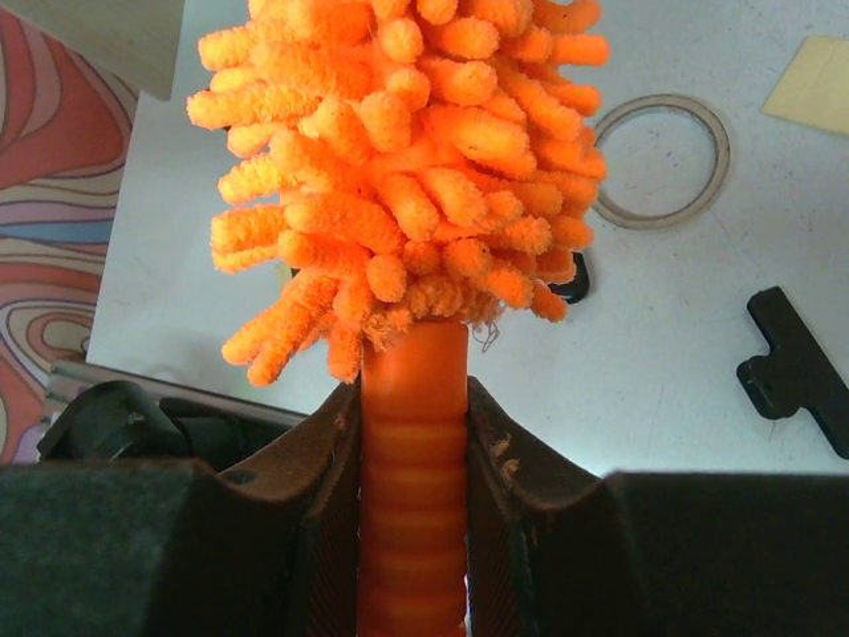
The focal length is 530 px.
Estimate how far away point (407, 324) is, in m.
0.105
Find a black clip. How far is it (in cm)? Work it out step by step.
Pixel: (797, 377)
Opposite edges: (757, 406), (827, 359)
Size in pixels = √((827 - 757)² + (406 - 359)²) = 84 px
Physical size ≈ 4.5 cm
Distance from the camera = focal length × physical size / size in pixels = 530 × 4.5 / 84 = 28.4 cm
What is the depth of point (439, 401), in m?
0.111
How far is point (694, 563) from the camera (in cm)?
3.1
